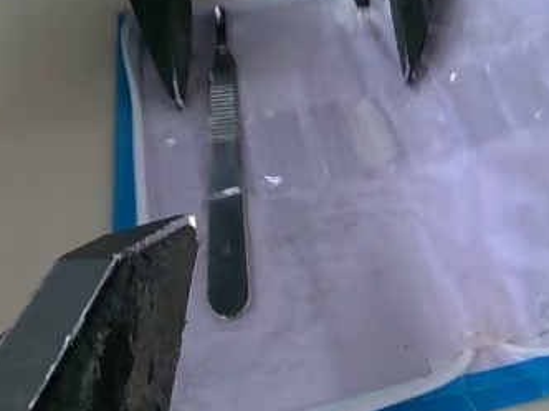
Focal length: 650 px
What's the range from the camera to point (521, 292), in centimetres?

Roughly 17.4 centimetres.

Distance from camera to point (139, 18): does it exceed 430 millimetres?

No.

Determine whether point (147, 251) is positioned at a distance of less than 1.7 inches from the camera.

No.

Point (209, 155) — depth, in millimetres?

Roughly 212 millimetres.

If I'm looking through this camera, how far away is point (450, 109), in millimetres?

Roughly 216 millimetres.

